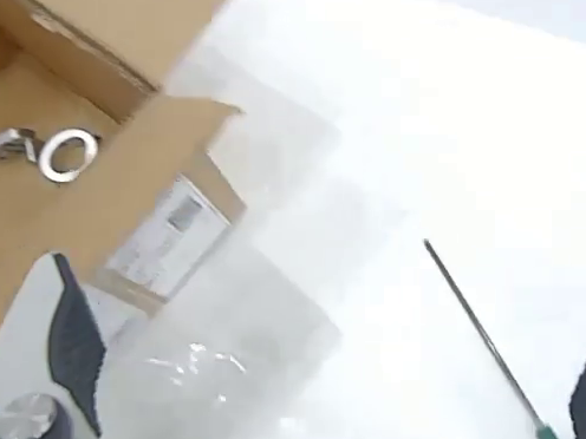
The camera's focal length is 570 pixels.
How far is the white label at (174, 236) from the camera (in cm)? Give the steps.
Actual size ≈ 7.3 cm
Edge pixels: (135, 283), (206, 198)
Size in the image = sqrt((206 - 135)^2 + (283 - 198)^2) = 111 px
Depth = focal length * actual size / size in the image = 570 * 7.3 / 111 = 37.5 cm
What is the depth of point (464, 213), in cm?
42.8
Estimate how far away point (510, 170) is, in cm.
43.7
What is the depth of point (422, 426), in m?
0.375
